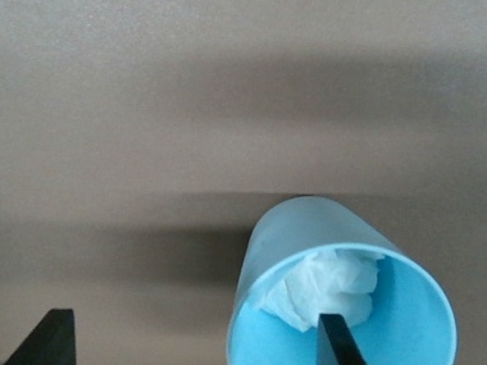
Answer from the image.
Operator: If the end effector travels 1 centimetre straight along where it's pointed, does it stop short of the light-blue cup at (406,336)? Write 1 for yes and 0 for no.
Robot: 1
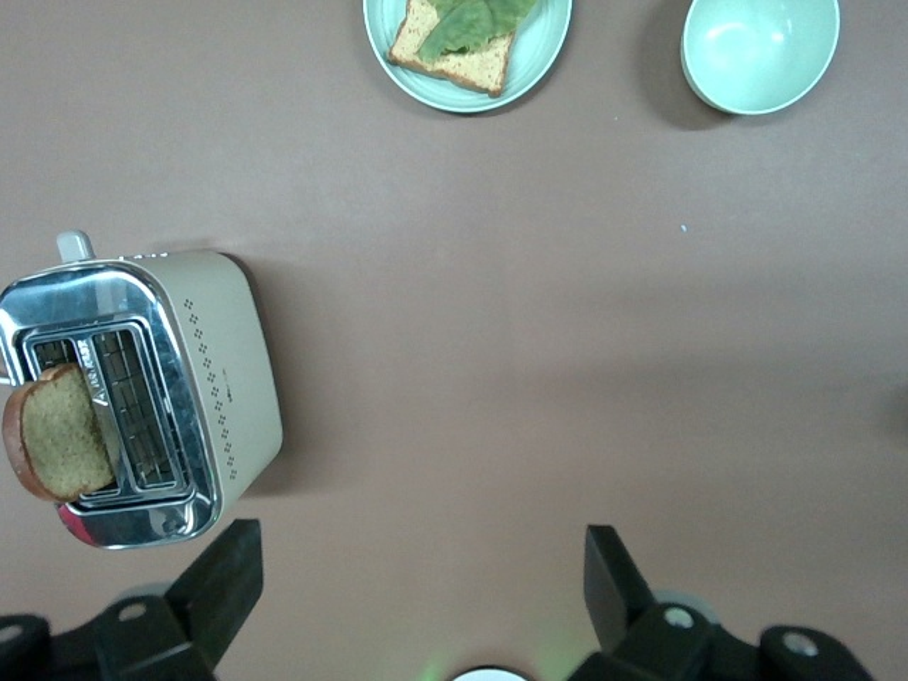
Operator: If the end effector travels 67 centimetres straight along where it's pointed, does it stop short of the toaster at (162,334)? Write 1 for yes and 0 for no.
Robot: 0
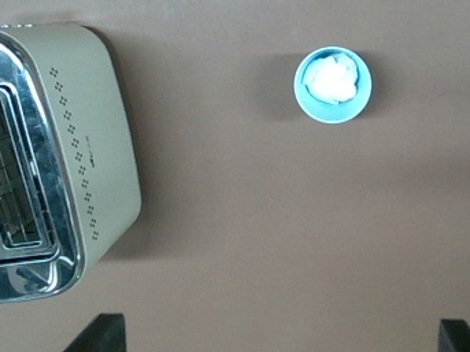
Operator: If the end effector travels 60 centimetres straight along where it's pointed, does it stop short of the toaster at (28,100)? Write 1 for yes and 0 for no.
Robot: 0
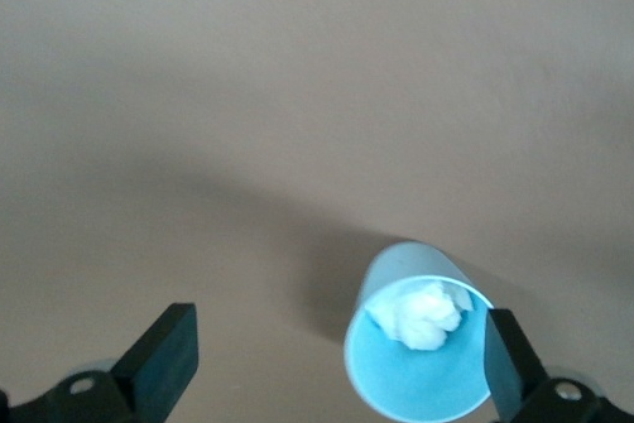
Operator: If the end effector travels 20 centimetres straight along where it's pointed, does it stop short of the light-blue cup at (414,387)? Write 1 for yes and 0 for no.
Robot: 0
